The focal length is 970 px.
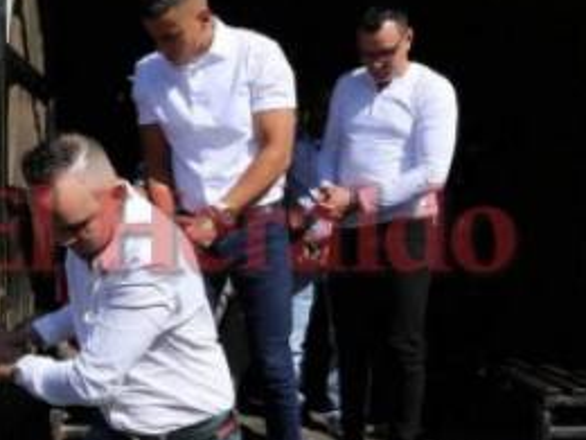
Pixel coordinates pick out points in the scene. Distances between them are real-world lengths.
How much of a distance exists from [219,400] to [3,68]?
1.37m

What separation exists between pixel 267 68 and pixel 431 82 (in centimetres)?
75

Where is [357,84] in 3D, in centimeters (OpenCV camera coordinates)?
(24, -52, 372)

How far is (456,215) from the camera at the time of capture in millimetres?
5091

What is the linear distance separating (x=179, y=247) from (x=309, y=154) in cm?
209

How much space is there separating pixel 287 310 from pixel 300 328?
142 centimetres

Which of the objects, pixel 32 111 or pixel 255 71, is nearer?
pixel 255 71

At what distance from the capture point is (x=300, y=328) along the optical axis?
460 centimetres

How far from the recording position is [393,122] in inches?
142

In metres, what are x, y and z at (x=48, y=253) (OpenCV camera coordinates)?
(-0.96, 0.13, 3.75)

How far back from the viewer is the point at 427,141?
3.55 metres

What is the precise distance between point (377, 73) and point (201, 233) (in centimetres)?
110

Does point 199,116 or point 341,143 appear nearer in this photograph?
point 199,116

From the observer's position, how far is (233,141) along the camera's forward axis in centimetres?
321

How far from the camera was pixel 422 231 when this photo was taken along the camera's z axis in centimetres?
356

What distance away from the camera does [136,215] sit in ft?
8.20

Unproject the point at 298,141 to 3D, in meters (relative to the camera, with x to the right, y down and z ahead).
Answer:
(0.02, -0.37, 4.59)

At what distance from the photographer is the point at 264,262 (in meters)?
3.14

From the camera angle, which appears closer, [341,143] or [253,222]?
[253,222]

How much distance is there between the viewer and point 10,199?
329 centimetres

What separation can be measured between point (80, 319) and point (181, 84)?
939mm
